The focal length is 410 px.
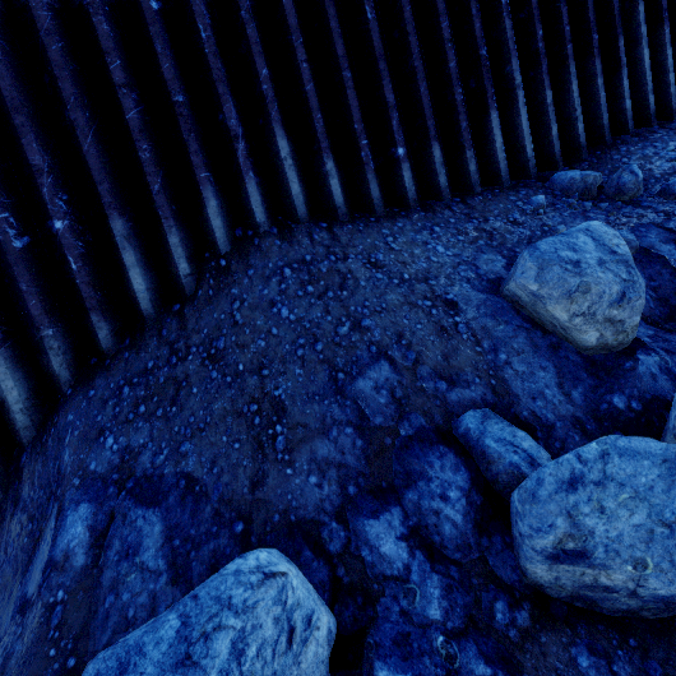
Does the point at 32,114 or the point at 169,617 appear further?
the point at 32,114

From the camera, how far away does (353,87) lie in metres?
4.97

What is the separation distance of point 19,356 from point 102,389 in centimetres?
98

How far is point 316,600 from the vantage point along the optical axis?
2.42 m

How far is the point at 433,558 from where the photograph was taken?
273 centimetres

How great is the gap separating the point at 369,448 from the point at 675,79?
8.18 m

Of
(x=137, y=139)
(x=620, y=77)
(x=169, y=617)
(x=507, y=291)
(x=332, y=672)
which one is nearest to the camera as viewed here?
(x=169, y=617)

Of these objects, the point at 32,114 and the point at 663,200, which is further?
the point at 663,200

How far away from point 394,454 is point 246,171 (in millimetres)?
3505

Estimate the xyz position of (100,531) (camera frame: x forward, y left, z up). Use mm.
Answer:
(3263, 1926, -1563)

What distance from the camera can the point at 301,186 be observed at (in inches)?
194

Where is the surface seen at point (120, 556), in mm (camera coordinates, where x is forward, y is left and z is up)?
(3103, 1675, -1682)

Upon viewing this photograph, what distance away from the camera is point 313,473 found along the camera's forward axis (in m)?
3.19

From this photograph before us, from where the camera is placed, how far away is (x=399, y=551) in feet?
9.08

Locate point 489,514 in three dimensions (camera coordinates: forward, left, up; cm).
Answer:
(285, -105, -123)

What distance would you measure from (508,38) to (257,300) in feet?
16.4

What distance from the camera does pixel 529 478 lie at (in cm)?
248

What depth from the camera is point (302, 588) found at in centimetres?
233

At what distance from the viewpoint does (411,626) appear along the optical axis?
8.05 feet

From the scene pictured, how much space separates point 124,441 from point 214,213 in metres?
2.58

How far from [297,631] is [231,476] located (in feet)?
4.48

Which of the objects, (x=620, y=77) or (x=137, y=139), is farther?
(x=620, y=77)

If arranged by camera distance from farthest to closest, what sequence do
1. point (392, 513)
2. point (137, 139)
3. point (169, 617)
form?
1. point (137, 139)
2. point (392, 513)
3. point (169, 617)
